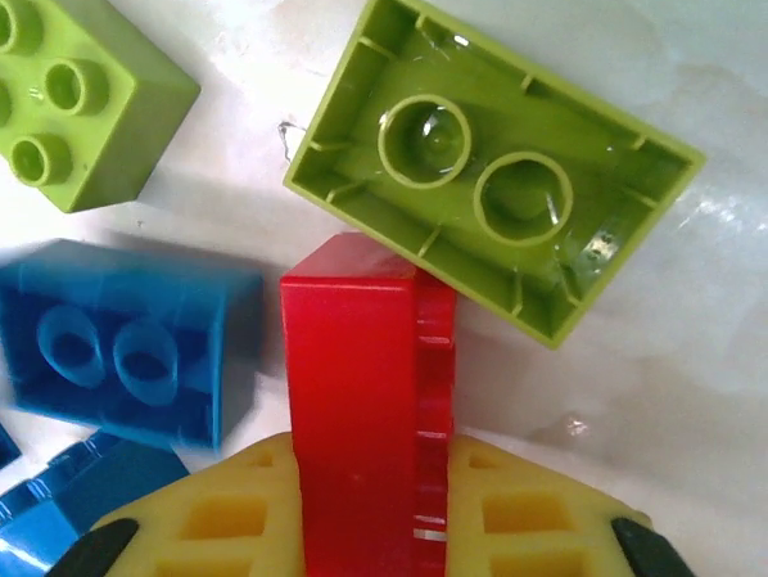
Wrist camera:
If the image's left-right axis were reversed, which side of the upturned lime brick near (492, 198) would the blurred blue brick near (121, 360) be on: right or left?
Right.

Which answer, right or left, is the mistaken side of the gripper where the square lime brick near (69, 88) sits in the camera view?
Right.

If the robot clears objects from right to left in the image, which does it pick first, the square lime brick near (69, 88) or the upturned lime brick near (492, 198)?
The upturned lime brick.

From the camera's view, which side of the red brick near (362, 360) should you push, right or left, to slide it away from the blurred blue brick near (121, 360)?
Left.

